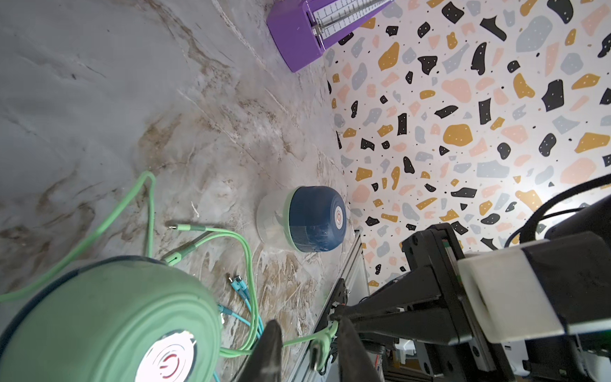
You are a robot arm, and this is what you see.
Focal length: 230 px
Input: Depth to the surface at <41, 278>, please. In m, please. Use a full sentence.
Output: The distance from the camera to the surface at <41, 278> is 0.15m.
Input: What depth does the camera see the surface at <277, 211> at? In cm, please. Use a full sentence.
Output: The estimated depth of the surface at <277, 211> from the camera is 32cm.
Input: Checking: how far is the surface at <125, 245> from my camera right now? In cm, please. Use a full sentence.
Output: The range from the camera to the surface at <125, 245> is 20cm.
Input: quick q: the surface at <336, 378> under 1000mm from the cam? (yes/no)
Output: Yes
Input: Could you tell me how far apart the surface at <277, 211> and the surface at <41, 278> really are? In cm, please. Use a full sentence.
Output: Measured point to point, the surface at <277, 211> and the surface at <41, 278> are 21cm apart.
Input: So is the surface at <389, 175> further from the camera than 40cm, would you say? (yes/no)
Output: Yes
